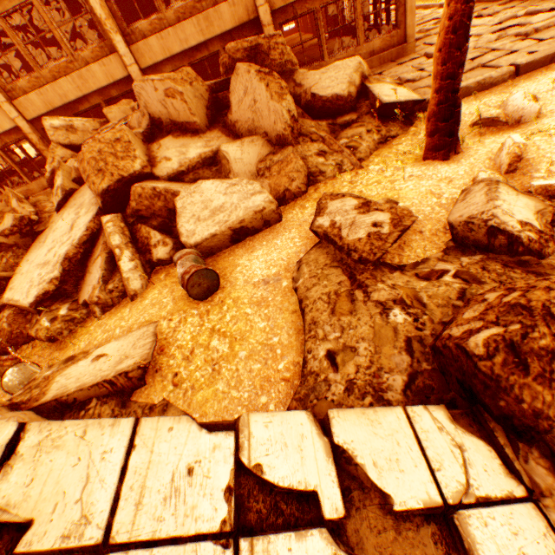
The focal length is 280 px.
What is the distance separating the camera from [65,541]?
117 centimetres

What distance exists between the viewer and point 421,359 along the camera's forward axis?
2.49 m

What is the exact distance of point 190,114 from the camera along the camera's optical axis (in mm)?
7016

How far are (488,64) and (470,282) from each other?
8.25 m

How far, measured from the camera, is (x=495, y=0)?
12.0 m

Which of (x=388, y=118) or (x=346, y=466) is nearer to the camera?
(x=346, y=466)

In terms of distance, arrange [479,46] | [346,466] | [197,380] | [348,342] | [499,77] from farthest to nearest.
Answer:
[479,46]
[499,77]
[197,380]
[348,342]
[346,466]

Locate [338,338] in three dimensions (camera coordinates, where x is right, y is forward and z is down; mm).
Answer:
(652, 2959, 652)

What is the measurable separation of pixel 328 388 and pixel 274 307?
55.5 inches

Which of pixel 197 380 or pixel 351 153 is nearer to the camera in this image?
pixel 197 380

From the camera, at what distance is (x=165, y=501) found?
1.33 m

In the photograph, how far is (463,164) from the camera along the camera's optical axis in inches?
181

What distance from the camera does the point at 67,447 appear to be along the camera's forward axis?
1.42 m

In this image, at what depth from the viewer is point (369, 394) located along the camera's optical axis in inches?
97.3

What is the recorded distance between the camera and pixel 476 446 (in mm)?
1758

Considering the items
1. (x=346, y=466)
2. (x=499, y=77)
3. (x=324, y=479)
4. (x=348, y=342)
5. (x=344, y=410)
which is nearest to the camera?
(x=324, y=479)

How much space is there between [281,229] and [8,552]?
455 cm

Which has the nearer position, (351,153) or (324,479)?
(324,479)

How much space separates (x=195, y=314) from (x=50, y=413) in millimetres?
2176

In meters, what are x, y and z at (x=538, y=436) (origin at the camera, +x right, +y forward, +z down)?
(1.58, 1.68, 0.96)

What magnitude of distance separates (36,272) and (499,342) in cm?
861

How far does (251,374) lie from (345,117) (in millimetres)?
6852

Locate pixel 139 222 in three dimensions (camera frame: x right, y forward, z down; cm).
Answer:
(-317, 636, -126)
